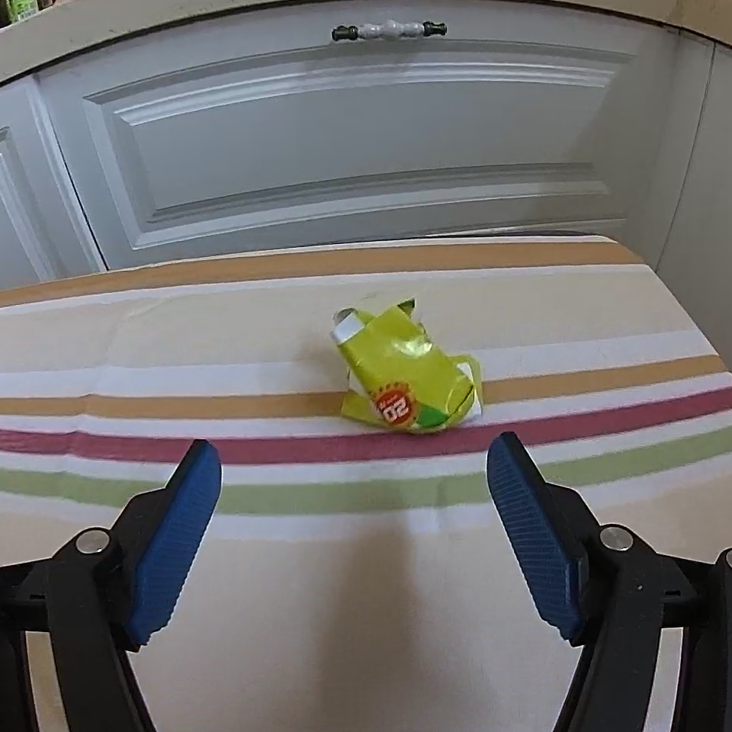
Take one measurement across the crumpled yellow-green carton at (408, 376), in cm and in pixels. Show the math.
Physical span: about 4.5 cm
Edge pixels: (399, 301), (416, 433)
Apparent span = sqrt((416 - 399)^2 + (433 - 301)^2) = 133 px
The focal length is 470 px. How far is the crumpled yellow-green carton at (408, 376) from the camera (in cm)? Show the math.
Depth = focal length * physical span / apparent span = 470 * 4.5 / 133 = 15.9 cm
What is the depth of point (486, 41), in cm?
43.6
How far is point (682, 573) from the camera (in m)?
0.065
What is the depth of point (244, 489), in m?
0.151
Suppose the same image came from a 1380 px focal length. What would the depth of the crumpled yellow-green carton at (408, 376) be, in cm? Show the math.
Depth = focal length * physical span / apparent span = 1380 * 4.5 / 133 = 46.7 cm
